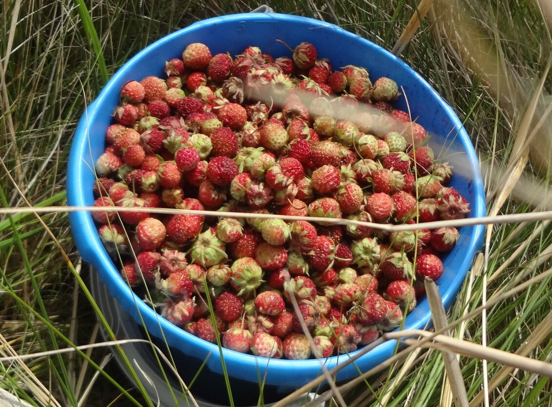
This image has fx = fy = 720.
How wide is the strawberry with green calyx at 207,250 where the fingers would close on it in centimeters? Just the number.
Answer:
1.8
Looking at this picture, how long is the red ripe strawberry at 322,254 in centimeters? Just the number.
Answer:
1.8
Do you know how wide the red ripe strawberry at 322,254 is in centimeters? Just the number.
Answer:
1.3
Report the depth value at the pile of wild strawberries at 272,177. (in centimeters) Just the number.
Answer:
36.0
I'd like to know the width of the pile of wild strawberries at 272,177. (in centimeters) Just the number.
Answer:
18.7
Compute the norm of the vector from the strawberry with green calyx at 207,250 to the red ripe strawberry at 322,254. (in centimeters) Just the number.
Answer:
5.7
